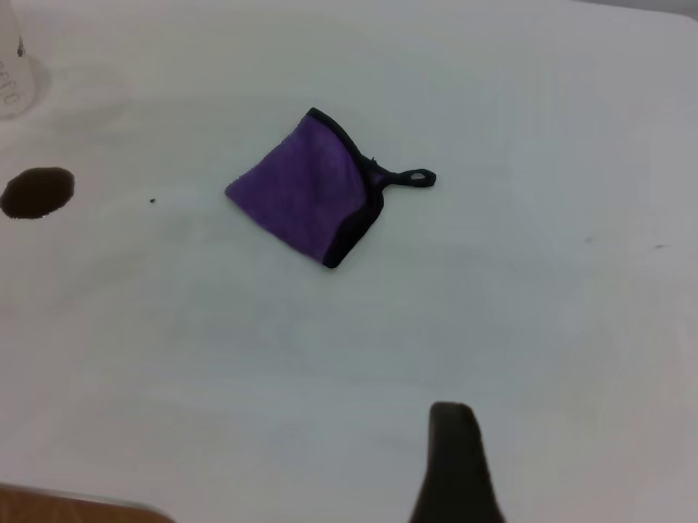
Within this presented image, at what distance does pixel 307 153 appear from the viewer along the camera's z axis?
23.19 inches

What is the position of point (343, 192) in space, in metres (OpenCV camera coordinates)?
(0.000, -0.065, 0.571)

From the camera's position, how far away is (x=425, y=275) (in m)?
0.54

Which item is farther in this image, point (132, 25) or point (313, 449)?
point (132, 25)

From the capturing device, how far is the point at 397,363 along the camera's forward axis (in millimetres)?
500

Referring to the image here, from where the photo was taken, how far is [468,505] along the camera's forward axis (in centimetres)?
9.6

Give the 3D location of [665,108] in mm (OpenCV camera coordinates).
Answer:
(310, -153, 644)

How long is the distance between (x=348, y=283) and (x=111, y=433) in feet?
0.68

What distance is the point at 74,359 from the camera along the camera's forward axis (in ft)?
1.63

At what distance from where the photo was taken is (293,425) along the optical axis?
0.47 m

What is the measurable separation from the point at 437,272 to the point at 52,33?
0.46m

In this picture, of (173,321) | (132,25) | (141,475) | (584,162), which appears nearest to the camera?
(141,475)

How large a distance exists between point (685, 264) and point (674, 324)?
0.198 ft

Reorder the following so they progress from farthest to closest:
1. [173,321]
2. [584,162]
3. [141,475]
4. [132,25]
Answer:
[132,25], [584,162], [173,321], [141,475]

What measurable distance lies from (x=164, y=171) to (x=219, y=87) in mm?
111

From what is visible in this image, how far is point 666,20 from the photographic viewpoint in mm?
711

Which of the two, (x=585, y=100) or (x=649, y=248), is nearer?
(x=649, y=248)

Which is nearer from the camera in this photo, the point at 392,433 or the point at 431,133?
the point at 392,433

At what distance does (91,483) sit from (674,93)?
62.1 cm

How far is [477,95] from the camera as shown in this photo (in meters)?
0.65

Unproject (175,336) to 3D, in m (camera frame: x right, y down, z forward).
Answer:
(-0.128, 0.053, 0.507)

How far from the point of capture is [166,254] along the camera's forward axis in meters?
0.54

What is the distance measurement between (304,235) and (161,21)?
30.5cm
